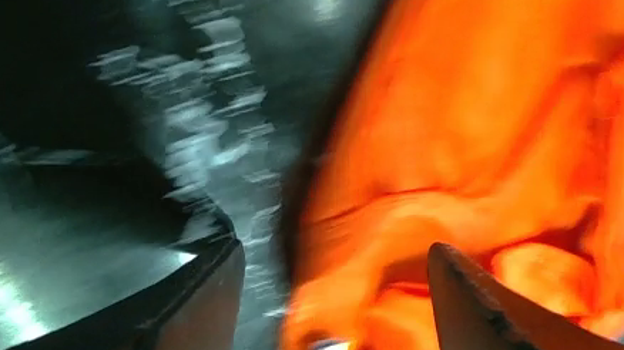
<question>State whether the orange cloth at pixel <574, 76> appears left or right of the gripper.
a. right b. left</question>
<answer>a</answer>
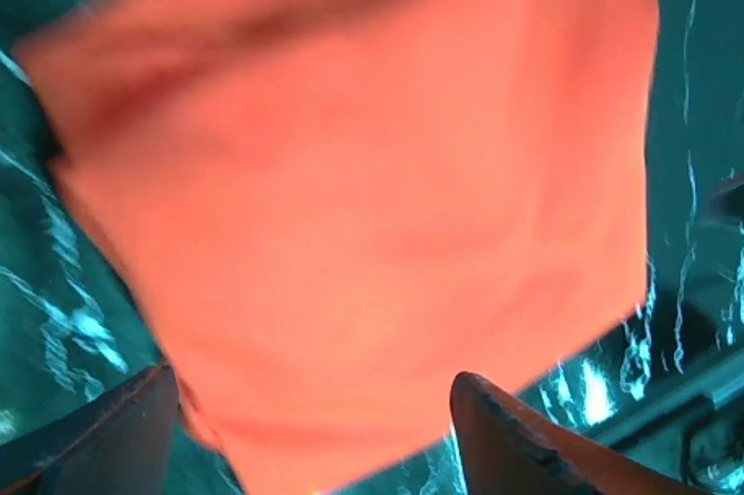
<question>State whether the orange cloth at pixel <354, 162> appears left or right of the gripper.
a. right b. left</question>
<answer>a</answer>
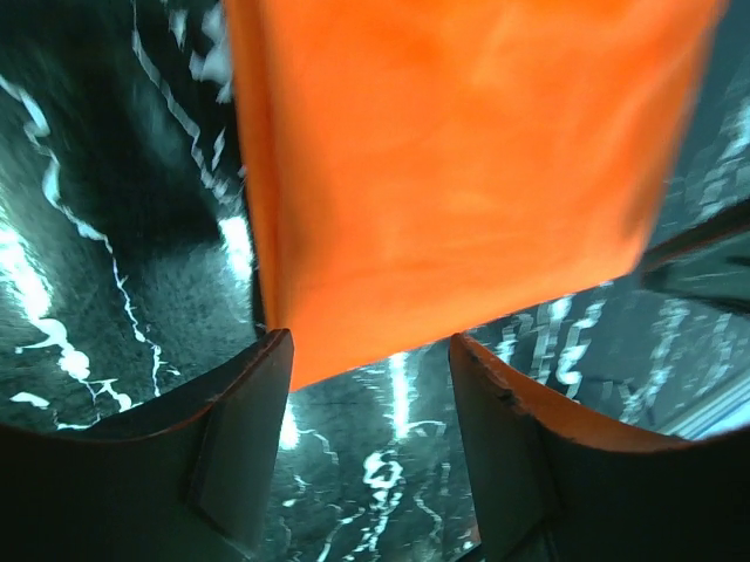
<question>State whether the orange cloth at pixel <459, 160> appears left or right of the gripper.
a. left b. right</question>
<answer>b</answer>
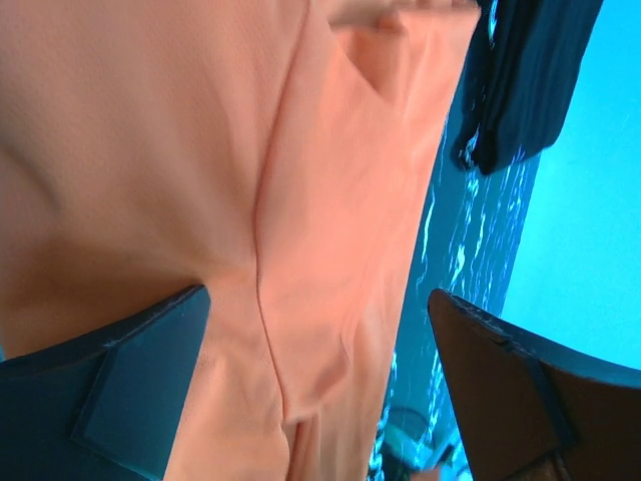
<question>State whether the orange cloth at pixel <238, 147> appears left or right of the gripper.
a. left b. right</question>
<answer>a</answer>
